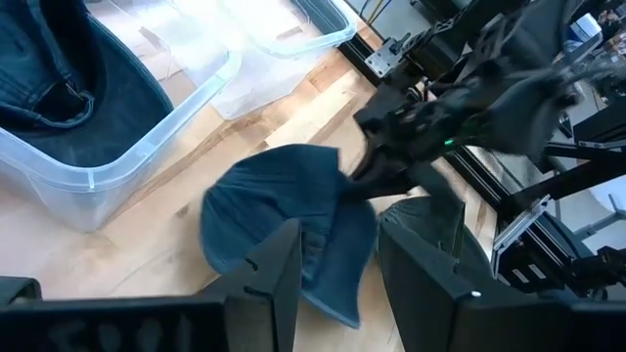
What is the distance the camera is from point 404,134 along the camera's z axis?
32.6cm

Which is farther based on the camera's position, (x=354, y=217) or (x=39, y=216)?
(x=354, y=217)

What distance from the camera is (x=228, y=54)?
0.964ft

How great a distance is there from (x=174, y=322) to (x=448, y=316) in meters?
0.052

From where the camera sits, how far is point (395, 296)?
90 mm

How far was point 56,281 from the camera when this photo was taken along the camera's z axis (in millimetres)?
264

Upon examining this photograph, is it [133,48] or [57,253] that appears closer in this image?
[57,253]

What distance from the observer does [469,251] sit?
0.543 metres

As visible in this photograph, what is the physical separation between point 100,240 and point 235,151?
0.182 metres

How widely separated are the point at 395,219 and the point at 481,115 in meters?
0.241

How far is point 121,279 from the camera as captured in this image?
0.947 feet

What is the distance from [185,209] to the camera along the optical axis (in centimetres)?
34.7

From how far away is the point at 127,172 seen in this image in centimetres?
19.5

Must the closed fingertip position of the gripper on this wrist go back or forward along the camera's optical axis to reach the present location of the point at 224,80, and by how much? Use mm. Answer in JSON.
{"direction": "forward", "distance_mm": 171}

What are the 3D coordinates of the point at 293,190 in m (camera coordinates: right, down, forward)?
(-0.026, 0.013, 0.379)

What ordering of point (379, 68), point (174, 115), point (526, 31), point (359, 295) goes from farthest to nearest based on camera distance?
point (379, 68)
point (359, 295)
point (526, 31)
point (174, 115)

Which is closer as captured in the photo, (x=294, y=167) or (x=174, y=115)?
(x=174, y=115)

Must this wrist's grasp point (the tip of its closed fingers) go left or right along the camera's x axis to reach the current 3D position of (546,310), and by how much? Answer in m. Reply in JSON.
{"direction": "right", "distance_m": 0.020}

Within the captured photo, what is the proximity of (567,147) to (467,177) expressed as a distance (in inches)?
7.39

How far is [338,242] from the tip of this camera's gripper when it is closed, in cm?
28.5

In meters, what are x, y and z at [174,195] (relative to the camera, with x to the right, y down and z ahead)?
(-0.156, 0.018, 0.349)

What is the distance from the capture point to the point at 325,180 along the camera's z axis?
379mm

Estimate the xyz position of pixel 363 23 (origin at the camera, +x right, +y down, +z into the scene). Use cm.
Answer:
(11.7, -38.1, 77.5)

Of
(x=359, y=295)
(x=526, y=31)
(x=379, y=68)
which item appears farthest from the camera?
(x=379, y=68)

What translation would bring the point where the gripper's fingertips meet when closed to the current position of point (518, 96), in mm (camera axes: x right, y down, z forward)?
(162, -89, 156)

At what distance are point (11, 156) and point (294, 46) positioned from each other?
252mm

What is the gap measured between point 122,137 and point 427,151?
0.995 ft
